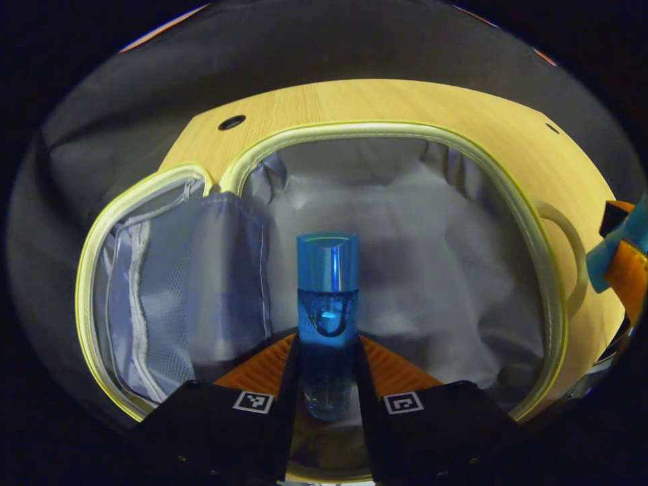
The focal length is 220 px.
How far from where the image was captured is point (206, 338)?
10.2 cm

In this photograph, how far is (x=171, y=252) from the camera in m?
0.174

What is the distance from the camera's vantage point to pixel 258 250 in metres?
0.174

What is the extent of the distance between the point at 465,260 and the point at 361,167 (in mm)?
145

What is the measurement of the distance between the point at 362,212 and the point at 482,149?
5.47 inches

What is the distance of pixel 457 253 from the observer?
17.2cm

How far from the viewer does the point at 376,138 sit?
0.177 metres

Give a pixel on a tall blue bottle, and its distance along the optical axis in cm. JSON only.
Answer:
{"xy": [327, 304], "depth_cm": 11.6}

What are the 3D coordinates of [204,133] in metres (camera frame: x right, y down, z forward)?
(-0.256, -0.264, 0.353)

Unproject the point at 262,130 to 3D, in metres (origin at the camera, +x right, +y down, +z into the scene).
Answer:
(-0.109, -0.224, 0.321)

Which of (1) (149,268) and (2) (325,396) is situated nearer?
(2) (325,396)

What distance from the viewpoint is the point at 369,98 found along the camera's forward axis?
325 millimetres

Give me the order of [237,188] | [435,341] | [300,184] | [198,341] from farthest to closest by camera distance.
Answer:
[300,184], [237,188], [435,341], [198,341]

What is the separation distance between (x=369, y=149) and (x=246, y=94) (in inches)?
16.55

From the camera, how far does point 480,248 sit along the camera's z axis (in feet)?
0.534

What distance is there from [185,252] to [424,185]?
0.248 metres

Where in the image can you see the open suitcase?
(545,270)

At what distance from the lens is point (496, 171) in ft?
0.428

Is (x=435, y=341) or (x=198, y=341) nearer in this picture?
(x=198, y=341)
